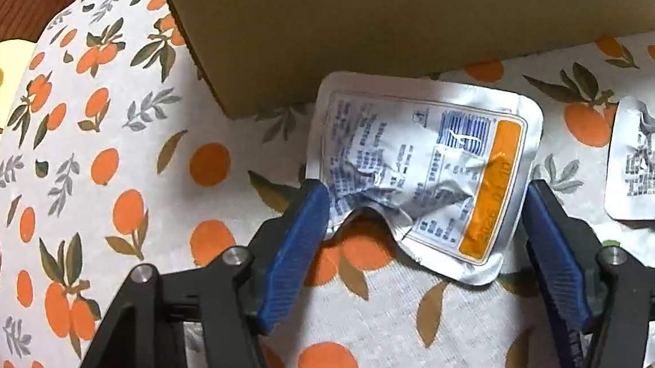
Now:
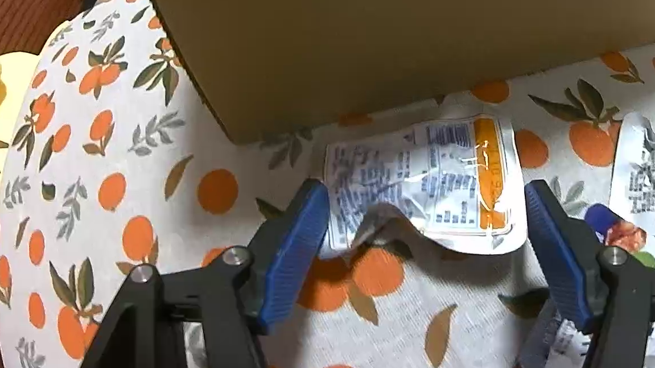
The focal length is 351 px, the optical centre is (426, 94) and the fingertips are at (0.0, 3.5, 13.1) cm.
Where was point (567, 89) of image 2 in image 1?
[561, 71]
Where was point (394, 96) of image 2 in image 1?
[389, 72]
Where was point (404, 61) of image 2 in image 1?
[400, 36]
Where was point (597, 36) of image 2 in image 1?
[592, 21]
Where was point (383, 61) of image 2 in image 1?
[379, 34]
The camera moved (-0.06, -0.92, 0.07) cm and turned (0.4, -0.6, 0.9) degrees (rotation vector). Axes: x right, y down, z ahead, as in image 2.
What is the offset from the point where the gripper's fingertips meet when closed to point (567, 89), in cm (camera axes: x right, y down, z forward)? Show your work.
Match in image 1: (561, 71)
Lens distortion: too large to triangulate
Depth by eye ≈ 17.4 cm
Right of the camera ≈ 7.4 cm
Down from the camera ≈ -0.3 cm
From the fingertips = (right, down, depth) - fingertips = (7.4, -0.3, 17.4) - (0.0, 3.5, 13.1) = (7.4, -3.8, 4.3) cm
Between the fingers? no
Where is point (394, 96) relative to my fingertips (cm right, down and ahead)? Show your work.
Match in image 1: (389, 72)
Lens distortion: small
With the camera's turn undone = (389, 72) rotated by (-0.4, 0.6, -0.9) degrees = (392, 75)
Parallax in y = 75 - 96 = -21 px
Pixels from centre = 75 - 94 = -19 px
Depth = (focal length · move down - pixels from centre · move ahead) / parallax = (351 · (-0.92) - (-19) · 0.07) / (-21) = (-322.92 - (-1.33)) / (-21) = -321.59 / (-21) = 15.3 cm
Right of the camera = (x - centre x) · depth / focal length = (394 - 426) · 15.3 / 351 = -1.4 cm
Down from the camera = (y - centre y) · depth / focal length = (96 - 94) · 15.3 / 351 = 0.1 cm
From the fingertips = (right, down, depth) - fingertips = (-1.4, 0.1, 15.3) - (0.0, 3.5, 13.1) = (-1.4, -3.4, 2.2) cm
Between the fingers? no
